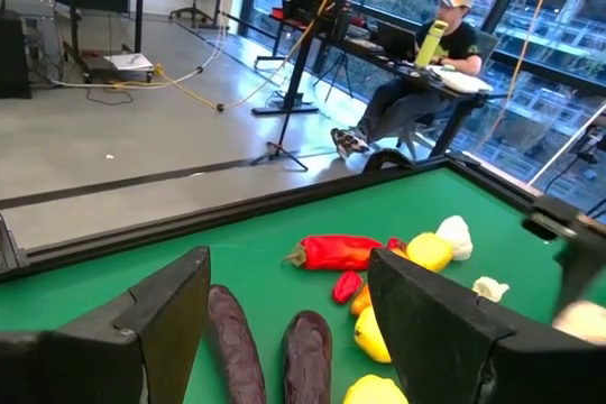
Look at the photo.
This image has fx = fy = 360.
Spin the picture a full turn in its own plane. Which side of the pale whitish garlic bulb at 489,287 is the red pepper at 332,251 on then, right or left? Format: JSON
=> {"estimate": "left"}
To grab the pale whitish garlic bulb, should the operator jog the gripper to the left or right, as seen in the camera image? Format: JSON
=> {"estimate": "right"}
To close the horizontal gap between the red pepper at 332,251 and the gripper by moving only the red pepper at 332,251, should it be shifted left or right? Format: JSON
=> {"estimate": "left"}
